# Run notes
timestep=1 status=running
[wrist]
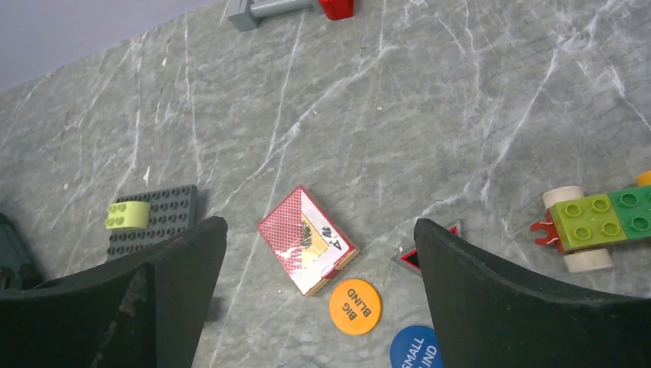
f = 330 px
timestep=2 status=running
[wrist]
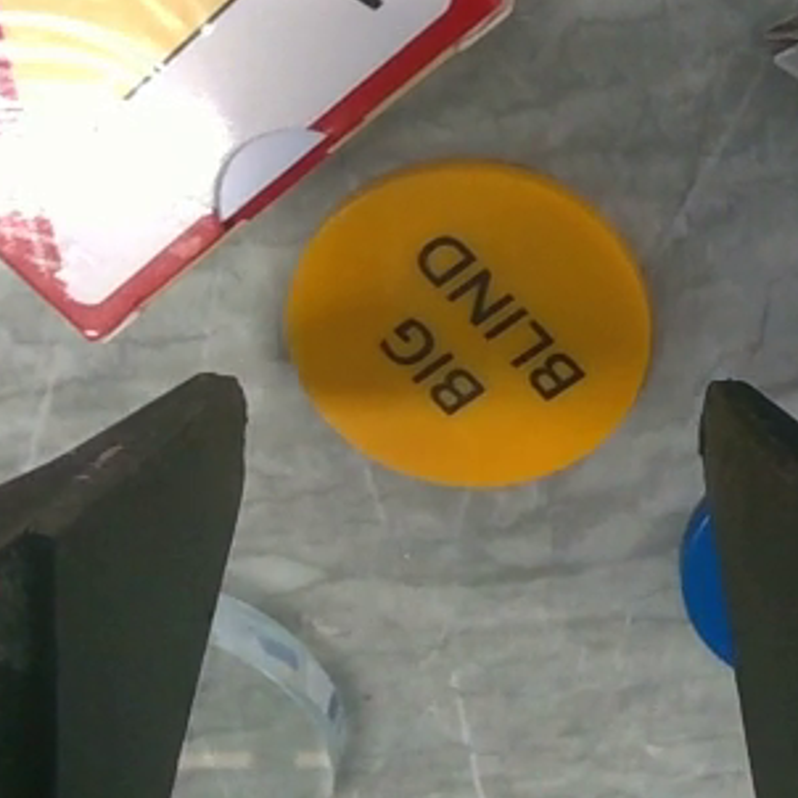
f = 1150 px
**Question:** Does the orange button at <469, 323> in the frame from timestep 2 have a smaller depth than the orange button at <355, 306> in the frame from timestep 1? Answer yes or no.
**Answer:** yes

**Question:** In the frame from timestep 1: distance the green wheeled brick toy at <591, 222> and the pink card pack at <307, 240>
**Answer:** about 223 mm

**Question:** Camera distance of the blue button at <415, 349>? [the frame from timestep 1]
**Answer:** about 274 mm

